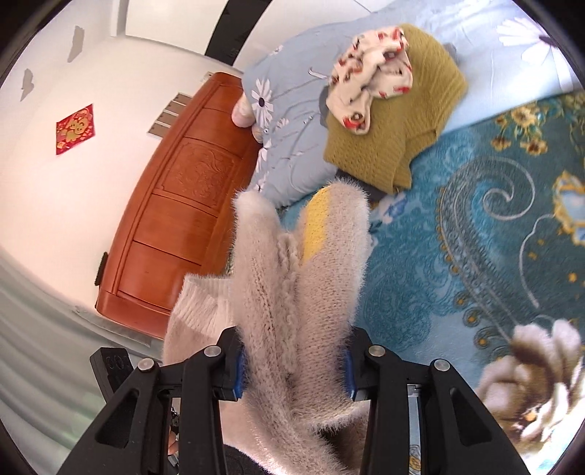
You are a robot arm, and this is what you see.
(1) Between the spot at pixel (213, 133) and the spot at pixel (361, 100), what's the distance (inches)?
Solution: Measured in 3D, the distance from the spot at pixel (213, 133) to the spot at pixel (361, 100) is 44.6 inches.
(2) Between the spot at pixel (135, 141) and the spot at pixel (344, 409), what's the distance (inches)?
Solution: Measured in 3D, the distance from the spot at pixel (135, 141) to the spot at pixel (344, 409) is 63.4 inches.
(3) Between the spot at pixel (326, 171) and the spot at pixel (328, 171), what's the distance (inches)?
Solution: Measured in 3D, the distance from the spot at pixel (326, 171) to the spot at pixel (328, 171) is 0.2 inches.
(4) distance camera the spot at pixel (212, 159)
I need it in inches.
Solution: The distance between the camera and the spot at pixel (212, 159) comes out to 44.2 inches.
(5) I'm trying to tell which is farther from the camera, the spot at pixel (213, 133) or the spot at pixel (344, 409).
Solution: Measured from the camera, the farther of the spot at pixel (213, 133) and the spot at pixel (344, 409) is the spot at pixel (213, 133).
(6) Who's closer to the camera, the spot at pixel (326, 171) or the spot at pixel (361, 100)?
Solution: Comparing how far the spot at pixel (326, 171) and the spot at pixel (361, 100) are from the camera, the nearer is the spot at pixel (361, 100).
